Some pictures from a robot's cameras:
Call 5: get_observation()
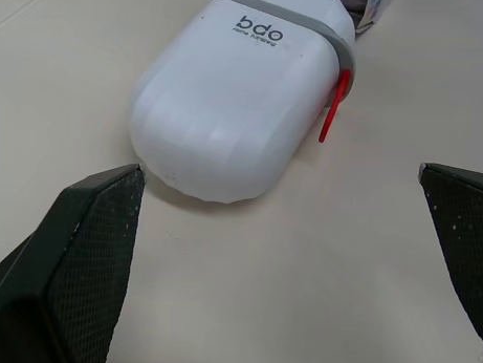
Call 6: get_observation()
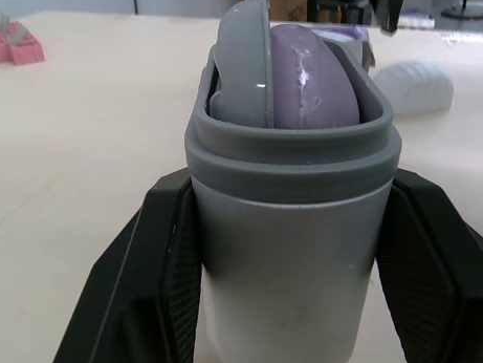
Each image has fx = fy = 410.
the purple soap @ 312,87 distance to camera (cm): 7.7
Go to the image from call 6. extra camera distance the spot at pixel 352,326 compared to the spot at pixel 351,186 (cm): 2.7
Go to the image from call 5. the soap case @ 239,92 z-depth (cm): 14.1
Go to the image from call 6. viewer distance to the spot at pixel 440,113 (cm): 34.7
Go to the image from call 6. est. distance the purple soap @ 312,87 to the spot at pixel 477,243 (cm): 3.9
